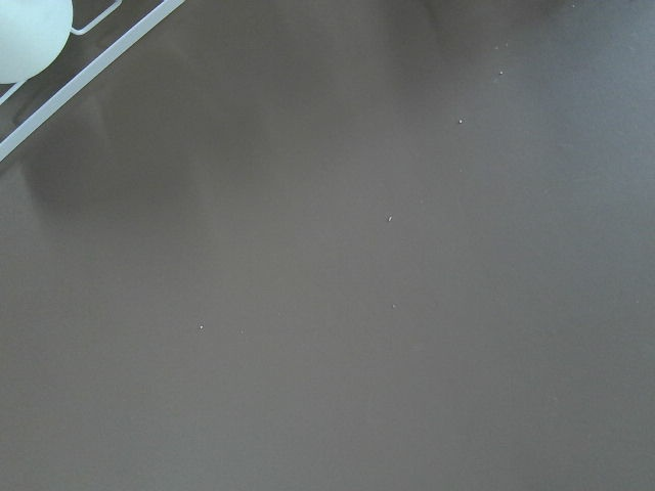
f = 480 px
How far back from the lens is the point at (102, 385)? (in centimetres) Close to 35.5 centimetres.
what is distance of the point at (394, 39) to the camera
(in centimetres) Estimated at 36.1 centimetres.
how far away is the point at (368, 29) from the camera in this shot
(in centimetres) Estimated at 36.1 centimetres.
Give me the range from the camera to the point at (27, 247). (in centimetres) I'd say 35.7 centimetres.
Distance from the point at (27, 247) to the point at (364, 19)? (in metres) Roughly 0.307 metres.
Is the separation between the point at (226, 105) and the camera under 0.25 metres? no
